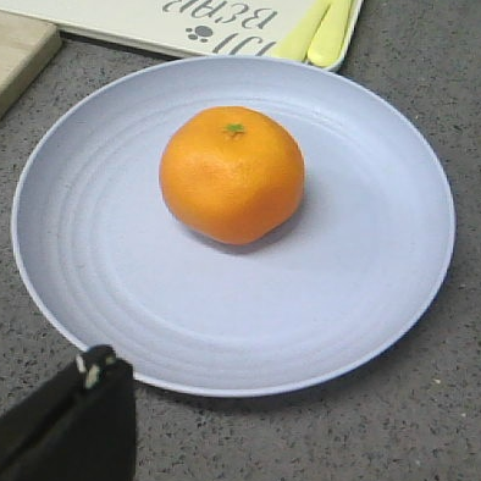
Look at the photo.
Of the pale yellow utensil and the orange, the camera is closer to the orange.
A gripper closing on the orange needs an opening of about 7.5cm.
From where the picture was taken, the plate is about 31.3cm away.
